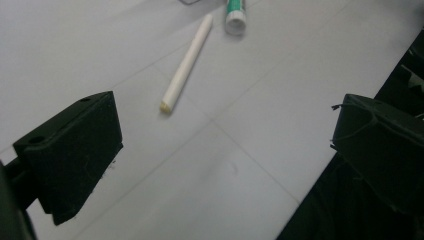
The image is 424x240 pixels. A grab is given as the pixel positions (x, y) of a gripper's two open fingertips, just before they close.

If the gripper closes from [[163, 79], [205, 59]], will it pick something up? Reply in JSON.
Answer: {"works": false, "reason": "slips"}

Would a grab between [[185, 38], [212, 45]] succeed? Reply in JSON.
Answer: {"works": true}

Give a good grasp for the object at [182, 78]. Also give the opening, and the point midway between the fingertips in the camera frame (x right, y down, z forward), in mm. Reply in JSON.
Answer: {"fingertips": [[175, 55], [205, 64]], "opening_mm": 34, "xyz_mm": [-24, -67, 241]}

